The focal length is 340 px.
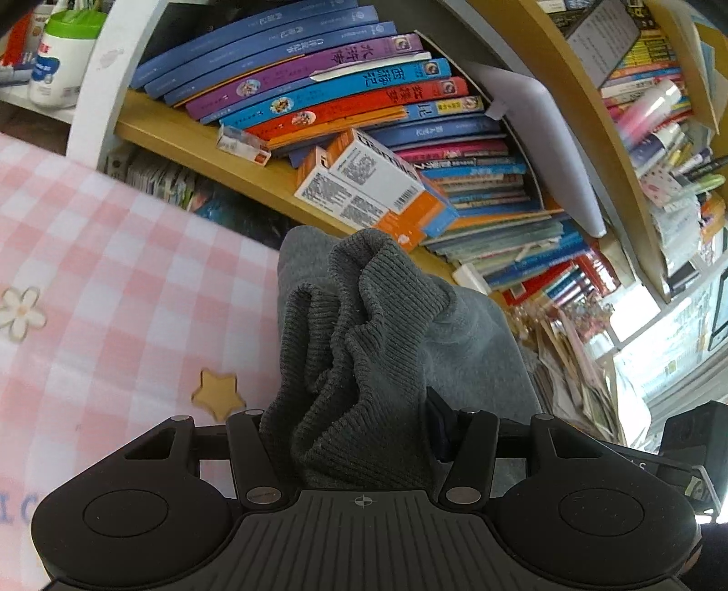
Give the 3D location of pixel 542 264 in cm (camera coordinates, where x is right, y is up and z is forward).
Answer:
(28.8, 8.1, 49.7)

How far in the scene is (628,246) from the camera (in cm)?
52.8

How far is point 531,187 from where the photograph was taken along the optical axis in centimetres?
38.8

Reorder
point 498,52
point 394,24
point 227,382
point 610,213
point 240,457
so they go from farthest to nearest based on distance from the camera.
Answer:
point 610,213 → point 498,52 → point 394,24 → point 227,382 → point 240,457

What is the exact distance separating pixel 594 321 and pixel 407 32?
619 millimetres

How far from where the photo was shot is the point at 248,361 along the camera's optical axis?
218 mm

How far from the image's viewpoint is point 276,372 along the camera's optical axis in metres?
0.228

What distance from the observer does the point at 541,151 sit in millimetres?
292

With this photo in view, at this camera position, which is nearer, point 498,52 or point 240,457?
point 240,457

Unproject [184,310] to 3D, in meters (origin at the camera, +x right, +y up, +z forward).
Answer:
(-0.120, 0.003, 0.205)

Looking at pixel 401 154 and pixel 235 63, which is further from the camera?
pixel 401 154

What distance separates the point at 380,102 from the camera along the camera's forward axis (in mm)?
291

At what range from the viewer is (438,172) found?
354mm

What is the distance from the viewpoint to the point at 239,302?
242 millimetres

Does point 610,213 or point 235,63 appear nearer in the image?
point 235,63

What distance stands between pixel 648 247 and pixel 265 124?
59.0 cm

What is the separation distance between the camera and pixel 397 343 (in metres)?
0.113

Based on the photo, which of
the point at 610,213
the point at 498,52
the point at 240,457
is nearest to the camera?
the point at 240,457

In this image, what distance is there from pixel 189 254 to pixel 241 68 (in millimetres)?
185

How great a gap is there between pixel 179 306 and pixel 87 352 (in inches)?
2.91

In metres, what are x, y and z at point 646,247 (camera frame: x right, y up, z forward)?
(0.472, 0.113, 0.416)

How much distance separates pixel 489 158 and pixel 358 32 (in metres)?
0.202

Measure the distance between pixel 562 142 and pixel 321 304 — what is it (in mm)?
271
